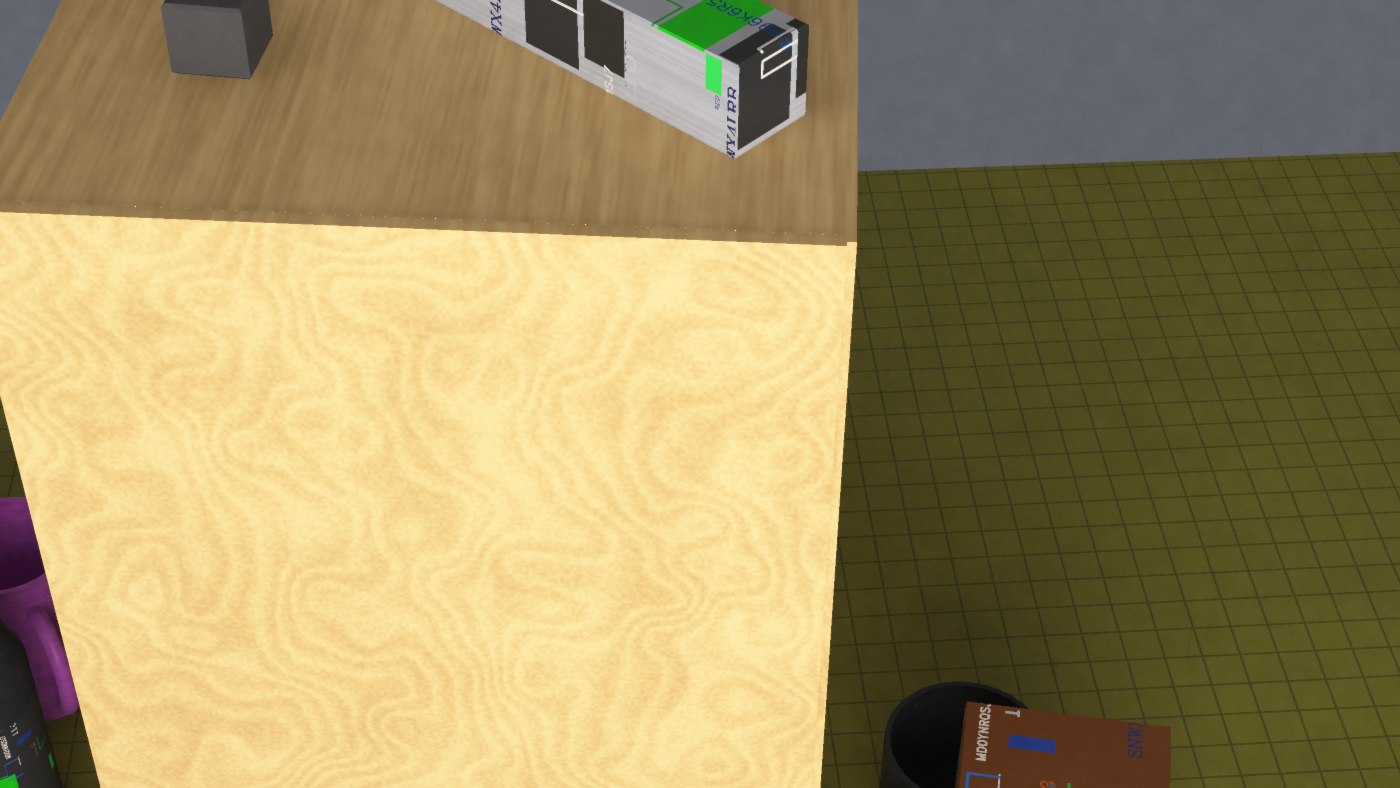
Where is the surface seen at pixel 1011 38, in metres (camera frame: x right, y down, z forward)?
(0.413, -0.472, 3.015)

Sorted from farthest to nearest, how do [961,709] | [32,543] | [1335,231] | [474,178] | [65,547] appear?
[1335,231] > [32,543] > [961,709] > [65,547] > [474,178]

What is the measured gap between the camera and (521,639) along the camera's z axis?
934mm

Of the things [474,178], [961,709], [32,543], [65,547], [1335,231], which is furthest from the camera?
[1335,231]

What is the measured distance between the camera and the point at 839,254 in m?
0.795

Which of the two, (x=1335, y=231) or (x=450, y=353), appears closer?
(x=450, y=353)

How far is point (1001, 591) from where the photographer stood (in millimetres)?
1380

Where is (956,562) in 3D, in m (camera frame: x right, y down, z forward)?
(0.158, 0.104, 1.399)

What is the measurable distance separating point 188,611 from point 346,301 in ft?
0.610

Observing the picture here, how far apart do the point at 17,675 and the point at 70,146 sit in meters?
0.396

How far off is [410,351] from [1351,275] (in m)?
0.972

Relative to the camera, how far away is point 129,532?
0.906 m

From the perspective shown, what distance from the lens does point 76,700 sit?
124.9 centimetres

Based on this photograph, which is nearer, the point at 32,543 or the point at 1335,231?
the point at 32,543

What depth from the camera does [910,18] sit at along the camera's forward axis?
10.008 feet

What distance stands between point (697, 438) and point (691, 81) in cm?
13.4

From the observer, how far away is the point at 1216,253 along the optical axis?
1.638 m

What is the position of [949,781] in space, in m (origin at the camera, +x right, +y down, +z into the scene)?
(0.138, 0.214, 1.255)

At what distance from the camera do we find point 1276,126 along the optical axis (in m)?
2.864

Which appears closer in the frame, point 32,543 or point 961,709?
point 961,709

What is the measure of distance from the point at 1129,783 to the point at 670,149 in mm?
399

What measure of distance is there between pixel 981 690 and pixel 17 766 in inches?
19.72

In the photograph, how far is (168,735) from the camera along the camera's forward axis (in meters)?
0.987
